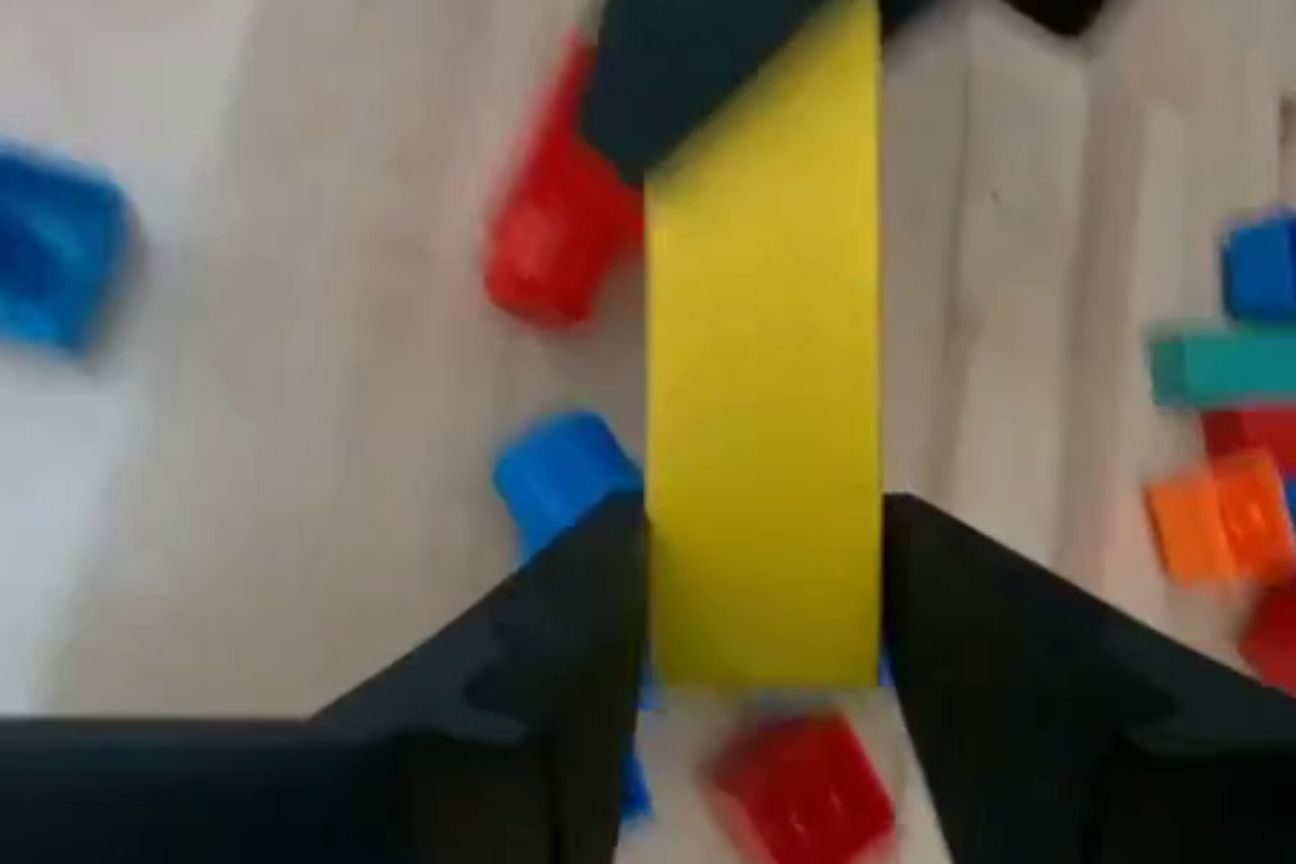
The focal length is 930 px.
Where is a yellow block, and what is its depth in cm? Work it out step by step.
Location: (765, 444)
Edge pixels: (763, 67), (763, 685)
Span in the image = 685 − 67 = 618 px
Real span ≈ 6.4 cm
Distance from the camera = focal length × real span / span in the image = 930 × 6.4 / 618 = 9.6 cm
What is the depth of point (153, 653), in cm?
17.6
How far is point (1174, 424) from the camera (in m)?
0.296
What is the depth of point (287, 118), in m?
0.200
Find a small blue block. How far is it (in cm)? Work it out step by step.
Location: (1285, 250)
Edge pixels: (1281, 213), (1288, 321)
Span in the image = √((1288 − 1281)² + (321 − 213)²) = 108 px
Real span ≈ 3.5 cm
Distance from the camera = focal length × real span / span in the image = 930 × 3.5 / 108 = 30.1 cm
